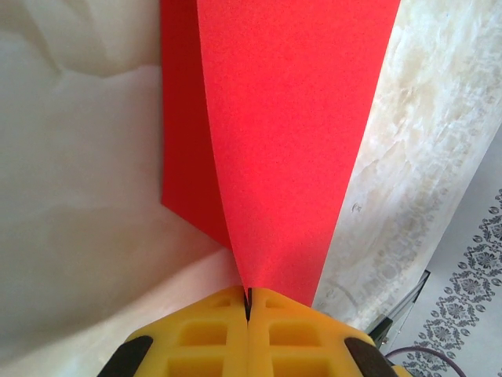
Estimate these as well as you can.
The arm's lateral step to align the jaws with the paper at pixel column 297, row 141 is 1.8 cm to the right.
